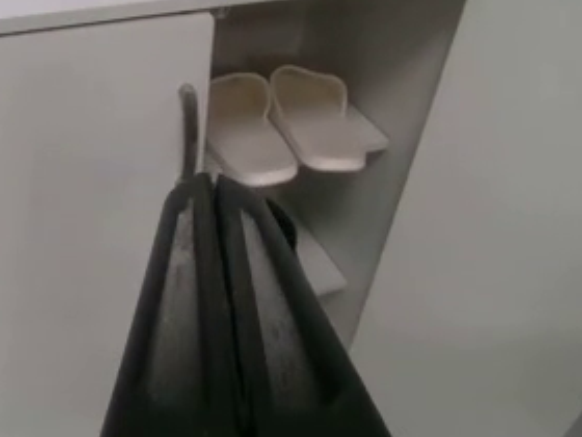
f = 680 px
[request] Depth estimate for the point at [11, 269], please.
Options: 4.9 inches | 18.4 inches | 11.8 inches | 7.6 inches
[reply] 18.4 inches
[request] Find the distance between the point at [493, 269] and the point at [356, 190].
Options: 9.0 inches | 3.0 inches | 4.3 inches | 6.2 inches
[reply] 6.2 inches
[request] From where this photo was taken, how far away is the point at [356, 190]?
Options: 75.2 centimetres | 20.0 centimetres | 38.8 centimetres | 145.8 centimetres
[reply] 75.2 centimetres
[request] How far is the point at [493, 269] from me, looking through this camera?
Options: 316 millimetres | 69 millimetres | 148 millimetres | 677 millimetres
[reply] 677 millimetres
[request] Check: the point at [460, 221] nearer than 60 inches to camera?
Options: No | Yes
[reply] Yes
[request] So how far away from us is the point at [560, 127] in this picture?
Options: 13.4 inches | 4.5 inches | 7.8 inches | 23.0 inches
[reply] 23.0 inches
